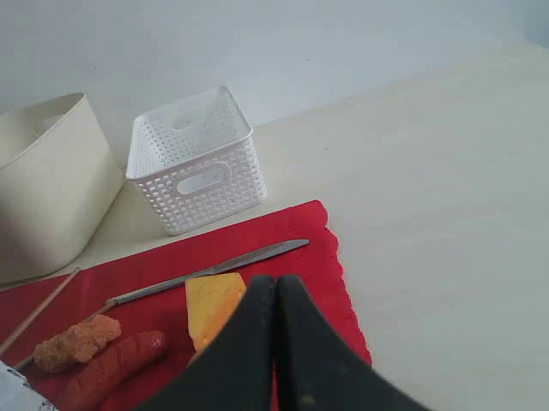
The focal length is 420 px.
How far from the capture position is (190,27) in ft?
1.984

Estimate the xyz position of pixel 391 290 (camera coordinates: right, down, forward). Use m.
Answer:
(0.096, 0.083, 0.343)

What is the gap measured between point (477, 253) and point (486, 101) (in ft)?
0.924

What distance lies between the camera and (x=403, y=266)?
0.359 m

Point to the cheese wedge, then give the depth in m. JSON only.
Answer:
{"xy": [213, 301], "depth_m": 0.339}

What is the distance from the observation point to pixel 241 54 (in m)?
0.631

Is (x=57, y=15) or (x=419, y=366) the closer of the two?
(x=419, y=366)

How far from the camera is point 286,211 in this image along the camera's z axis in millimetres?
446

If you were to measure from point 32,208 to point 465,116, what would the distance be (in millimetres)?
518

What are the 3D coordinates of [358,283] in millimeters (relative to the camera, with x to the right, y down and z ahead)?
(72, 81, 358)

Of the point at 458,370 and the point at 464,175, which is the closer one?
the point at 458,370

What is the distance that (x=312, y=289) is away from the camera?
0.362 m

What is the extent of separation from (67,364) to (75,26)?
1.475 feet

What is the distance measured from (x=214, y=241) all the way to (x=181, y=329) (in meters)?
0.105

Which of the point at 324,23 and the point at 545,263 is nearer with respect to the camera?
the point at 545,263

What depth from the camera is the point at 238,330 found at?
8.6cm

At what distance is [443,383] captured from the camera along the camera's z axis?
27.2 cm

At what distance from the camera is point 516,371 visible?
26.6cm
